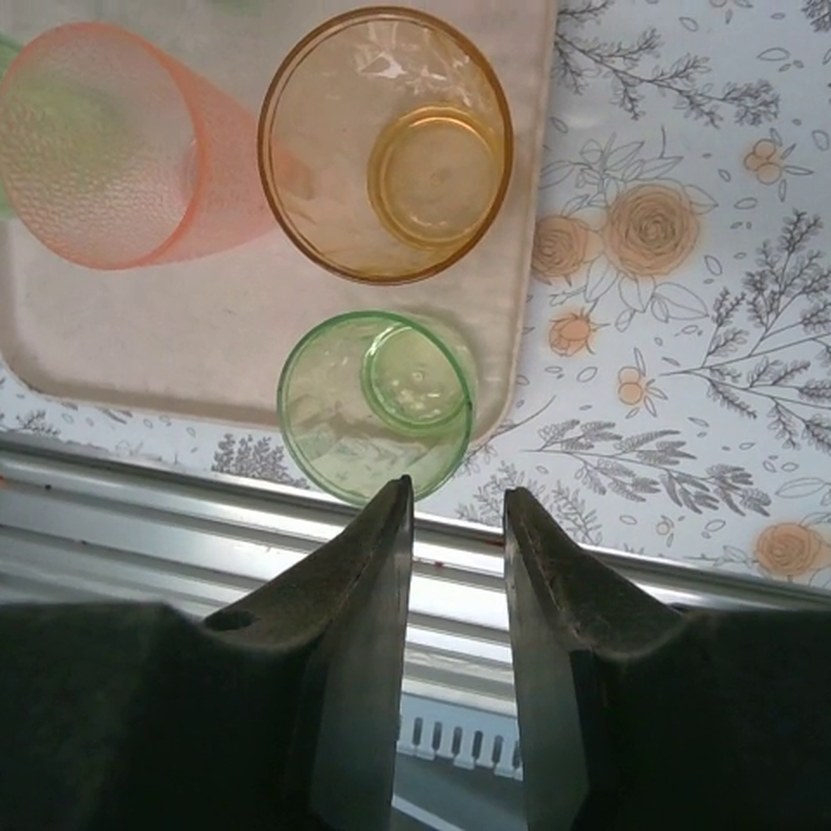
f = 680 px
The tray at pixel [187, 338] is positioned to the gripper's left.
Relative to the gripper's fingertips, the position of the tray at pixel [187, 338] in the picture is higher.
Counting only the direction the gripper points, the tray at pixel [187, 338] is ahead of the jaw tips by 164 millimetres.
